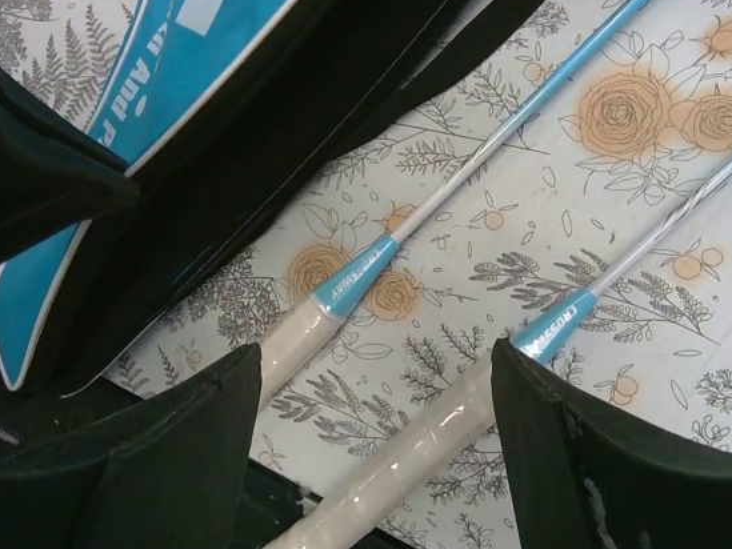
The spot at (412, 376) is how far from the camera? The depth is 0.266 m.
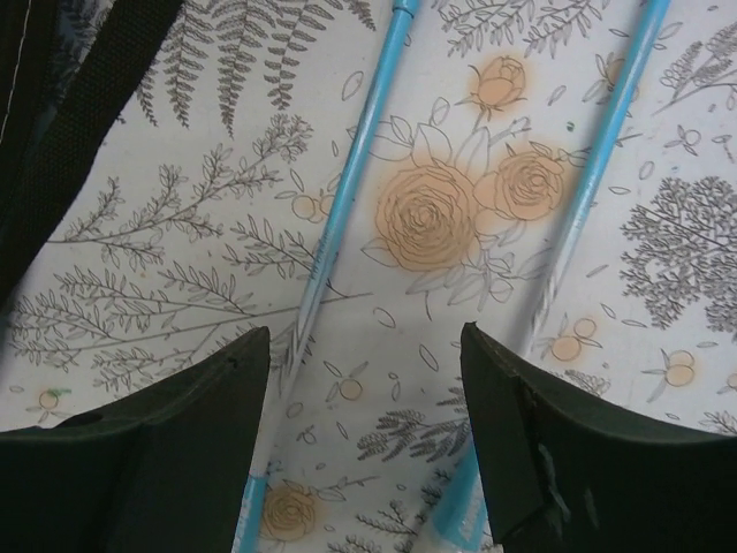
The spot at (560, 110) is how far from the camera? The depth is 0.169 m.
